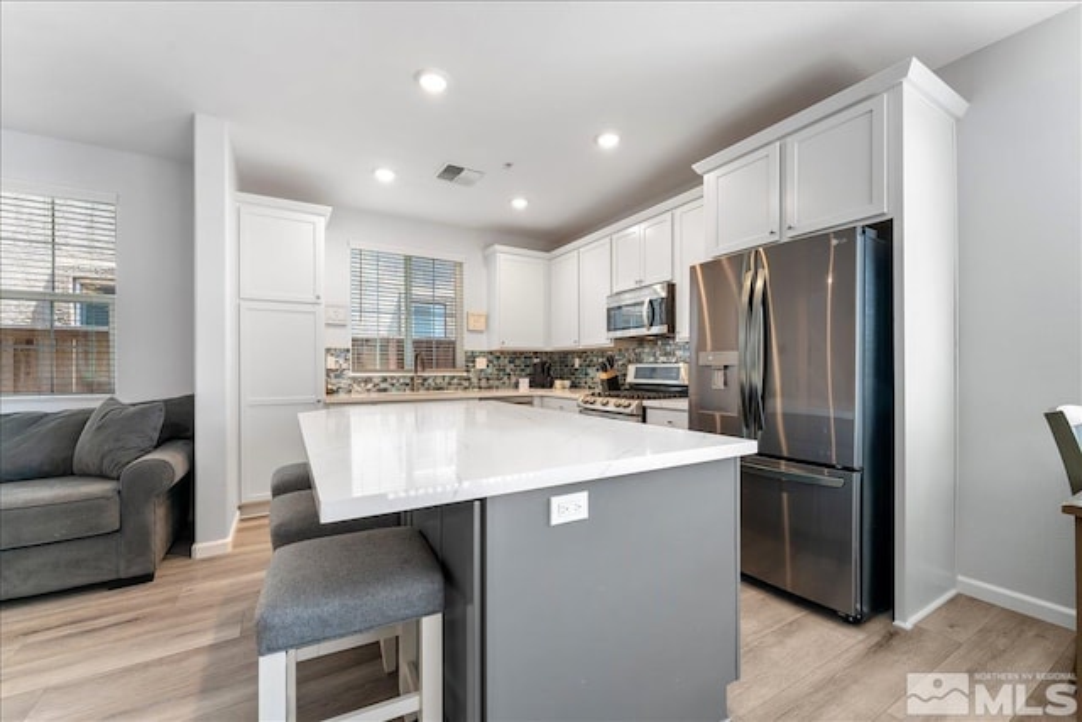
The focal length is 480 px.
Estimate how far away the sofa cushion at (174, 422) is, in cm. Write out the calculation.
Edge pixels: (176, 396), (176, 440)
Real span ~ 29.3 cm
Span in pixels = 440 - 396 = 44 px
Distance from the camera = focal length * real span / span in pixels = 480 * 29.3 / 44 = 319.6 cm
